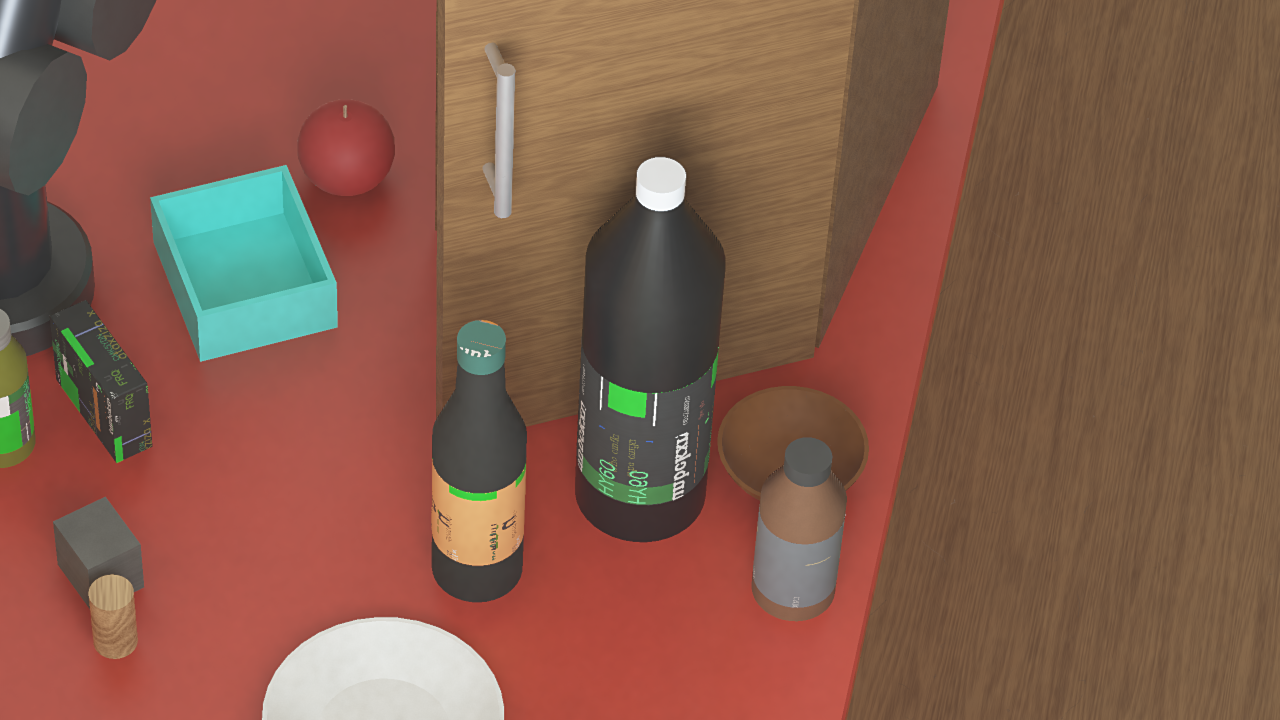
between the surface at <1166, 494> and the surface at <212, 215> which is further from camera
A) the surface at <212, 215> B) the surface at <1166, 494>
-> B
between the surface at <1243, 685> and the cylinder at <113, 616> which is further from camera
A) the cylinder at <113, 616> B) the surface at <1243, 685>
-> B
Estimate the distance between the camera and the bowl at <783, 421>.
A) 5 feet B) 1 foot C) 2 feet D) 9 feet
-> D
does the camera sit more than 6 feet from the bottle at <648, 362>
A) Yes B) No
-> A
